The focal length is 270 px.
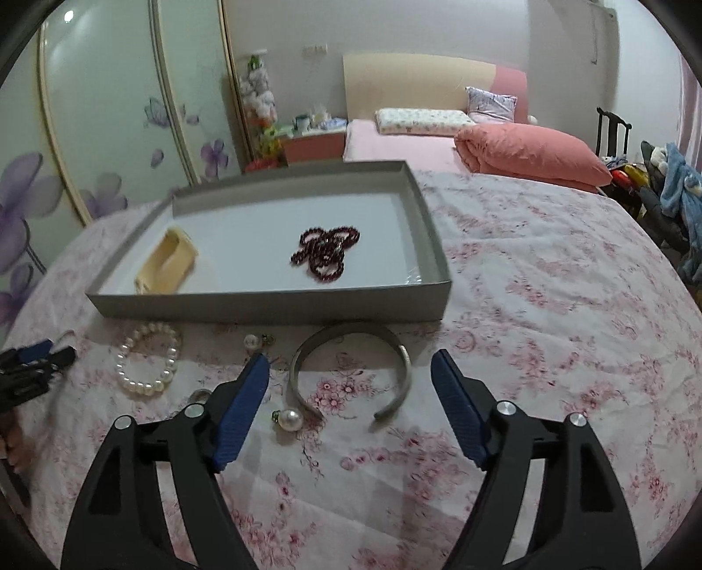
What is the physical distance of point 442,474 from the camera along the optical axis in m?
0.10

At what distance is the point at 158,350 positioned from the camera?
0.17 meters

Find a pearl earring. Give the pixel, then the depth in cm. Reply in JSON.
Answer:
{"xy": [290, 419], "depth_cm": 12.3}

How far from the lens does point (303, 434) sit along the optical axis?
0.12m

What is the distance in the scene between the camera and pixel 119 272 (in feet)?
0.72

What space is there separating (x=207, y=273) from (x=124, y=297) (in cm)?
8.3

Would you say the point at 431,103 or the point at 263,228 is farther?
the point at 431,103

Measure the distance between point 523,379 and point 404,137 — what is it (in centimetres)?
161.8

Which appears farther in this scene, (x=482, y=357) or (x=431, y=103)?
(x=431, y=103)

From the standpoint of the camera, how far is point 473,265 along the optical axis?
0.20 m

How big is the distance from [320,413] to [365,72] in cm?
213.1

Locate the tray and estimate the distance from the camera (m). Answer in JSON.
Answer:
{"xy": [268, 303], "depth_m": 0.156}

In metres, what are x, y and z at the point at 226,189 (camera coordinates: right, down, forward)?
(-0.161, -0.124, 0.310)

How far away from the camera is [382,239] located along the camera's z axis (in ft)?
0.76

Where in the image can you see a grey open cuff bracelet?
(351, 368)

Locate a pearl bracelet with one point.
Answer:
(149, 360)

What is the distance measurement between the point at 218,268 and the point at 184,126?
154.8 centimetres

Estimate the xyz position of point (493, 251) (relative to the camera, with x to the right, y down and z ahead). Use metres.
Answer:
(0.124, -0.029, 0.212)

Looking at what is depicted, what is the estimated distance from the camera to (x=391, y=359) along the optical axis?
0.15m

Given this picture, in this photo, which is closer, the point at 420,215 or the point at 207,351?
the point at 207,351

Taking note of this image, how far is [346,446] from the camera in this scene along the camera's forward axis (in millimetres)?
118
